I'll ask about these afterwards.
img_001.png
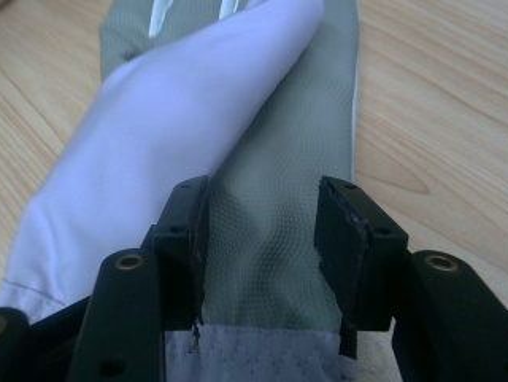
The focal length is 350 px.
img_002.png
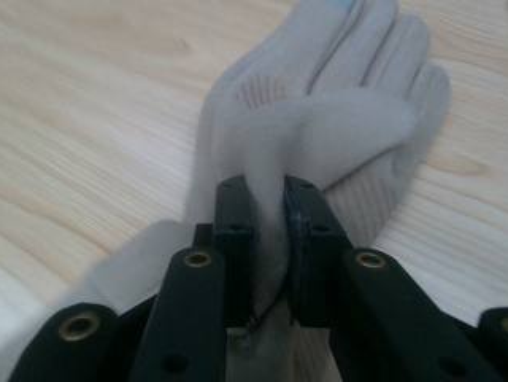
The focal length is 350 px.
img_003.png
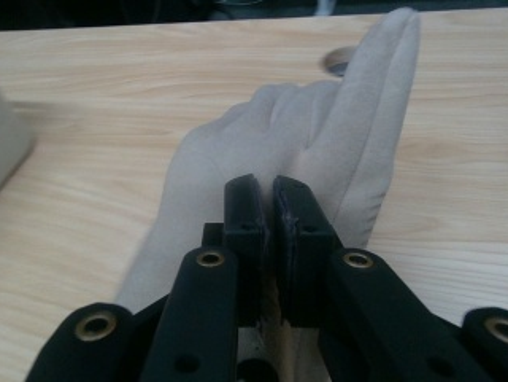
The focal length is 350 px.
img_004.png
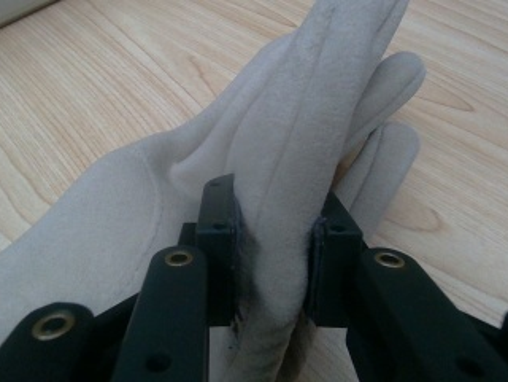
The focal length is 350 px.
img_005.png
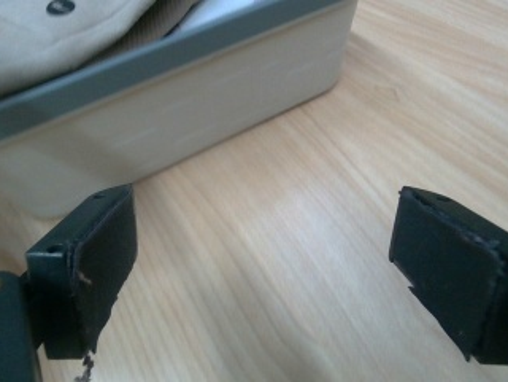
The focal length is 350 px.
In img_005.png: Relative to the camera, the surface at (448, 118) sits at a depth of 24.0 cm.
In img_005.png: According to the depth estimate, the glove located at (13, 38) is 16.1 cm from the camera.
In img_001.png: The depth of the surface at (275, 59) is 10.0 cm.
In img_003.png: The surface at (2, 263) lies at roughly 22.7 cm from the camera.
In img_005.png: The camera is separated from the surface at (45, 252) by 6.1 cm.
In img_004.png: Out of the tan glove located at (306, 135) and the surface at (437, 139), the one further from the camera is the surface at (437, 139).
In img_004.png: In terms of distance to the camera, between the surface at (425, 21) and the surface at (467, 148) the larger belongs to the surface at (425, 21).
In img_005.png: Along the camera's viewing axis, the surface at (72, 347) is 6.6 cm out.
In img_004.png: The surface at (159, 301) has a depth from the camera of 5.9 cm.
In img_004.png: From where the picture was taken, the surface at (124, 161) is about 12.9 cm away.
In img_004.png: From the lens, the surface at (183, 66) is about 17.4 cm away.
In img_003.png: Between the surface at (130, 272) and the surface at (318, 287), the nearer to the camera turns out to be the surface at (318, 287).
